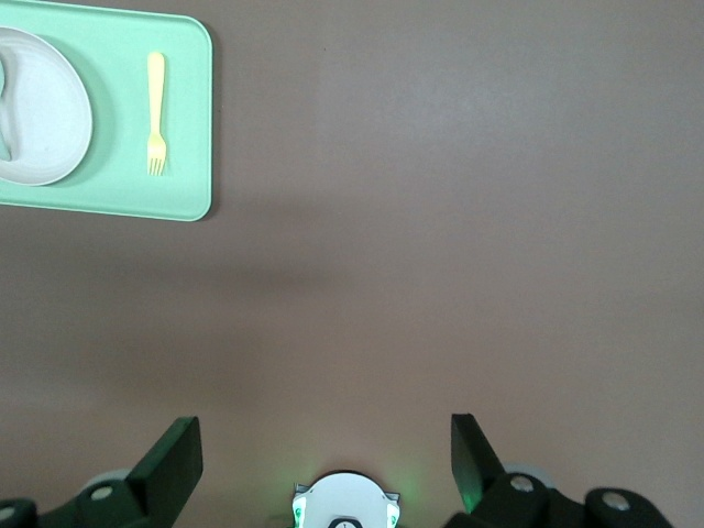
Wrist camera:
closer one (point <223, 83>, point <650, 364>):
Point <223, 83>
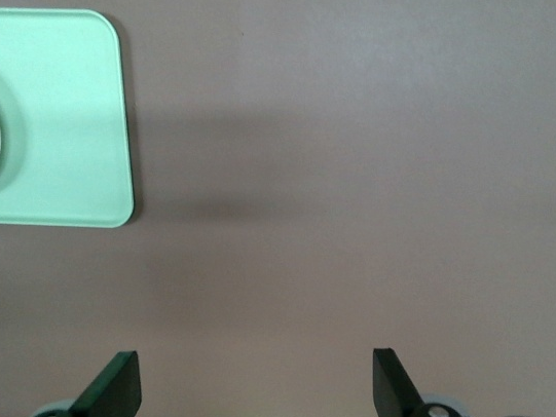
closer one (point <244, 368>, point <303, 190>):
Point <303, 190>
